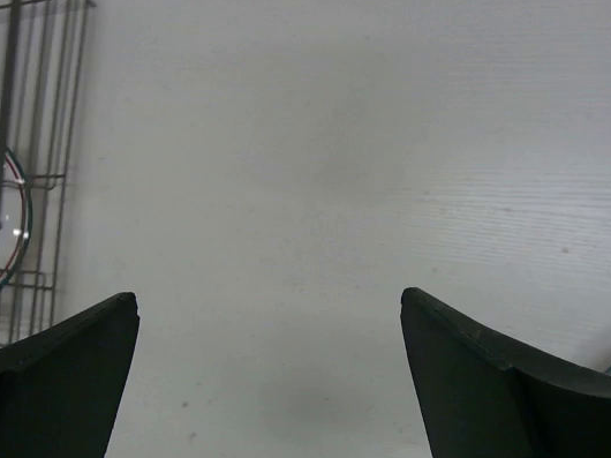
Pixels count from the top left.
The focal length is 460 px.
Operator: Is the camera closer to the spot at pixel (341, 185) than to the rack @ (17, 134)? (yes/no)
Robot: Yes
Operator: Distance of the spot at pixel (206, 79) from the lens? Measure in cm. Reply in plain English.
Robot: The depth of the spot at pixel (206, 79) is 42.1 cm.
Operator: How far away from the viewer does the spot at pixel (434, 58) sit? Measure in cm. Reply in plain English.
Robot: The estimated depth of the spot at pixel (434, 58) from the camera is 36.2 cm.
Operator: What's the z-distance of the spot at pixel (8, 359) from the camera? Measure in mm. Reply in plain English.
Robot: The spot at pixel (8, 359) sits 86 mm from the camera.
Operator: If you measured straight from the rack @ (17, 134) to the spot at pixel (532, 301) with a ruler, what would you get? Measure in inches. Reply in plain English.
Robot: The rack @ (17, 134) and the spot at pixel (532, 301) are 20.6 in apart.
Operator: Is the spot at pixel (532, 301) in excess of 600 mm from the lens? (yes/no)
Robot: No
